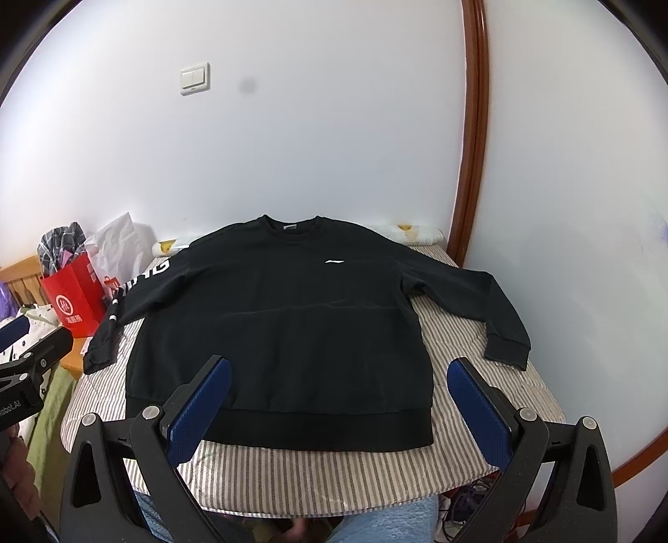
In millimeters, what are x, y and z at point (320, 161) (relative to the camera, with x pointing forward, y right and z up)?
(723, -53, 369)

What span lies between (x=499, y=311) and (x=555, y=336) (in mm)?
181

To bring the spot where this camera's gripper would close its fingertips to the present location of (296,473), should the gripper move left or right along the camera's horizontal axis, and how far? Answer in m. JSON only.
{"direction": "left", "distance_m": 0.054}

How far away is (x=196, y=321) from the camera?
0.484 m

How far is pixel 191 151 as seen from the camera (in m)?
0.640

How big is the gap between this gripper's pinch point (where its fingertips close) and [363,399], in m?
0.263

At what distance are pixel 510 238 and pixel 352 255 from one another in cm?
47.4

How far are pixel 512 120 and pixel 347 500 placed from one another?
0.899 metres

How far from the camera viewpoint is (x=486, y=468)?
245 millimetres

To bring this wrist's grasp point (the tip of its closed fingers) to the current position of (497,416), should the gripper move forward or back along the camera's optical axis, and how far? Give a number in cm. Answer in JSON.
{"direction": "back", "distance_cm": 6.2}

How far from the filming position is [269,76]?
0.543m

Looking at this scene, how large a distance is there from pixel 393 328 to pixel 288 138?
60.6cm

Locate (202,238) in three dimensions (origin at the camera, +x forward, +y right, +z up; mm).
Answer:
(759, -446, 148)

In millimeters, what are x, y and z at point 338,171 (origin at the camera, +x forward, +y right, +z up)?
(746, 1, 344)

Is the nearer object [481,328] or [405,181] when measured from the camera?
[481,328]

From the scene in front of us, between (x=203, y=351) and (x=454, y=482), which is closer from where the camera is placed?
(x=454, y=482)

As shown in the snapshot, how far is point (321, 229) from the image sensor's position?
777 mm

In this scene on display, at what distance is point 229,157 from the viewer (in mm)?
678

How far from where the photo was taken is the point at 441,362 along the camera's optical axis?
42.6 centimetres

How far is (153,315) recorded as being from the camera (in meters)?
0.485

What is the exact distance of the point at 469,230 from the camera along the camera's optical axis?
830mm

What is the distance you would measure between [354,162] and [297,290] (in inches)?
17.31

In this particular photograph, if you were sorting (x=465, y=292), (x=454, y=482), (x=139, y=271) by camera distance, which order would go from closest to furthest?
(x=454, y=482), (x=465, y=292), (x=139, y=271)

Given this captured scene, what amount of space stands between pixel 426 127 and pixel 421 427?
802mm

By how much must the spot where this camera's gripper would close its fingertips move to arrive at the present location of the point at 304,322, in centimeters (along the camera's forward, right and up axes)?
(35.4, -6.3, -3.7)

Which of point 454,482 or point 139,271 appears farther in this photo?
point 139,271

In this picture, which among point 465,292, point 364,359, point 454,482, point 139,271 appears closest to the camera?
point 454,482
